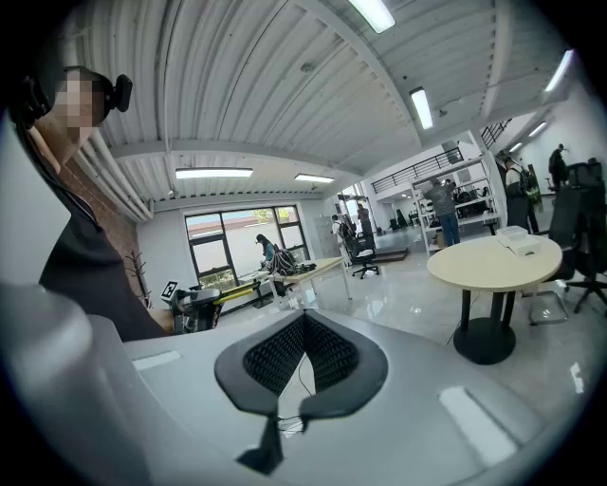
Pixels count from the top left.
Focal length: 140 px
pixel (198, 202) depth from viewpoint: 2.9m
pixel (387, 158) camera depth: 3.5m
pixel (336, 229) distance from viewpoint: 4.2m
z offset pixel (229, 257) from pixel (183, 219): 0.7m
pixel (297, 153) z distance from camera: 2.6m
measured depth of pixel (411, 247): 3.7m
